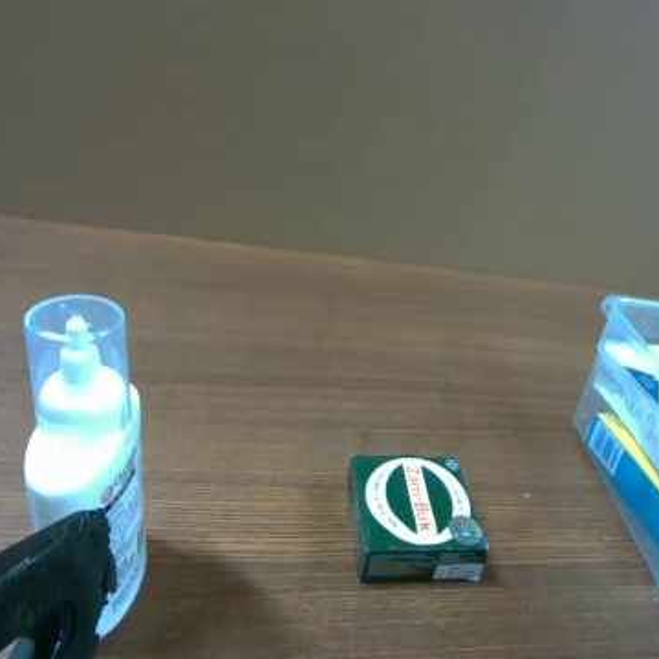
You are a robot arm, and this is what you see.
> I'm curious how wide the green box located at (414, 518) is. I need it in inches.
2.5 inches
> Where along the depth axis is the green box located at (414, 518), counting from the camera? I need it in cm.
29.6 centimeters
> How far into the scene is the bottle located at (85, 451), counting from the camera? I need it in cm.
19.6 centimeters
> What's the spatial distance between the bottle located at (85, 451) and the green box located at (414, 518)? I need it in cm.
15.9 centimeters
